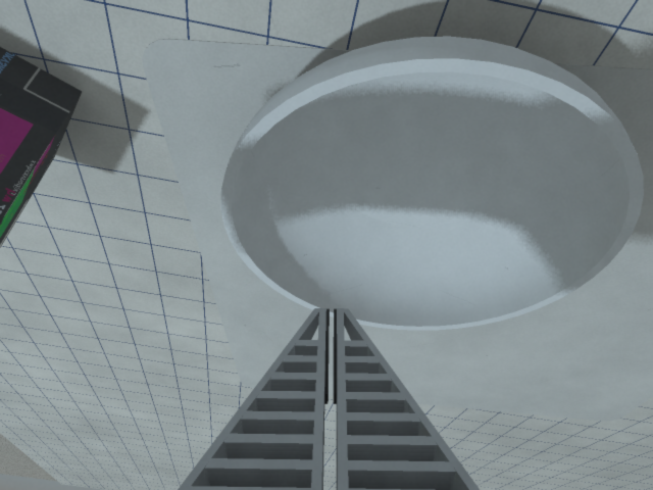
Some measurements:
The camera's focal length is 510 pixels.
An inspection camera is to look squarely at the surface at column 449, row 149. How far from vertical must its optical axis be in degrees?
0
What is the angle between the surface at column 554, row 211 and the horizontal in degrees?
37
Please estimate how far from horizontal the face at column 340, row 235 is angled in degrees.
28
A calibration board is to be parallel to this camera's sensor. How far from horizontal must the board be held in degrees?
53
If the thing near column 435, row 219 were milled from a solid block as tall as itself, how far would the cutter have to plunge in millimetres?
28
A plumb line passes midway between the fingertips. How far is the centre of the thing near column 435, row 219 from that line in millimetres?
23
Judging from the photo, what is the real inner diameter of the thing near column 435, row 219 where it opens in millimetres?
110
